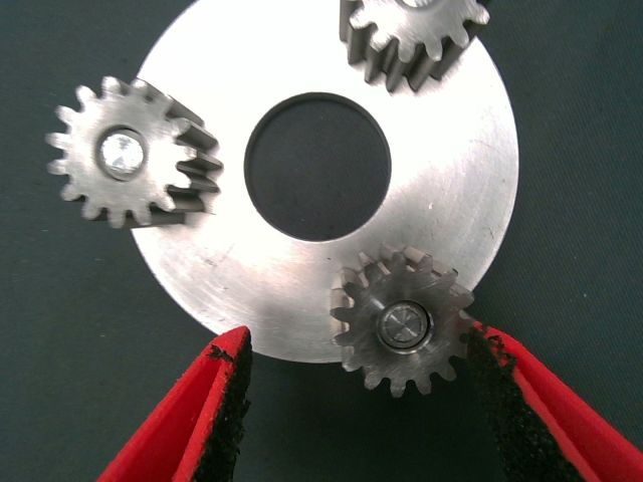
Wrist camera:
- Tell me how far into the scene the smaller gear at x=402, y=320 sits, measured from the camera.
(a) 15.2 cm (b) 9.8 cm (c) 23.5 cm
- (b) 9.8 cm
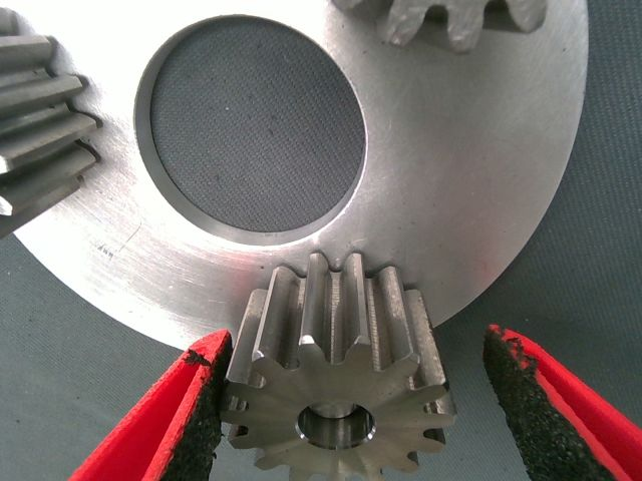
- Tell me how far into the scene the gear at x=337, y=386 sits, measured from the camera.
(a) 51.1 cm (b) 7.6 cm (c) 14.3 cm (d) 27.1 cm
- (b) 7.6 cm
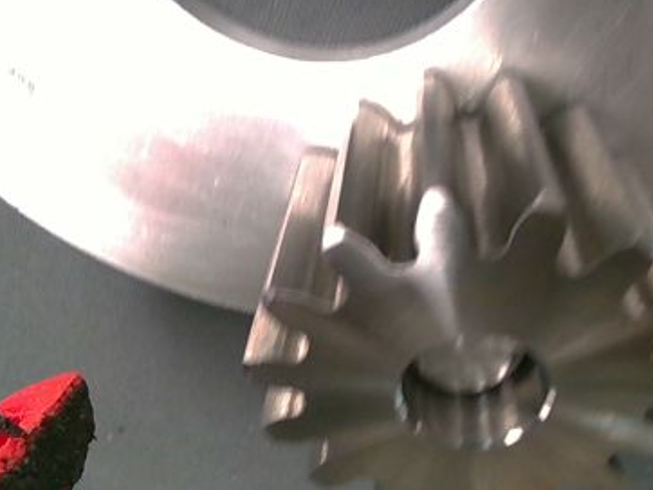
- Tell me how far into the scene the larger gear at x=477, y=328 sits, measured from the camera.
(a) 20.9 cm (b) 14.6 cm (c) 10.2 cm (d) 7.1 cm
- (d) 7.1 cm
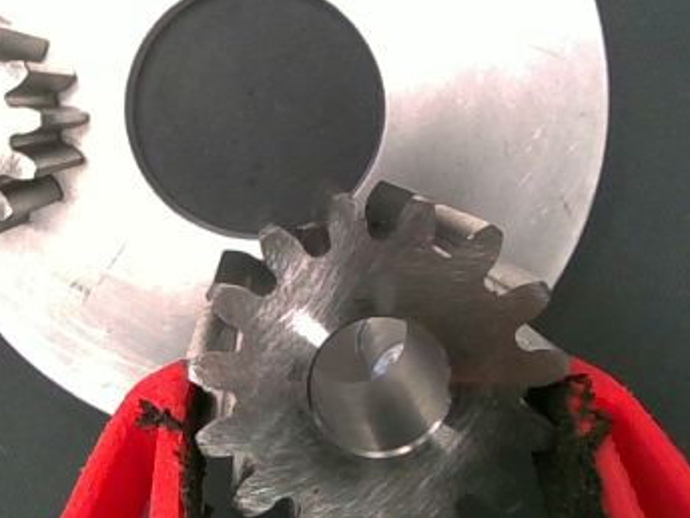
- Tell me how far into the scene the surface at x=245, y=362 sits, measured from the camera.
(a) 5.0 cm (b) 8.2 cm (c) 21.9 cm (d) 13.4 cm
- (b) 8.2 cm
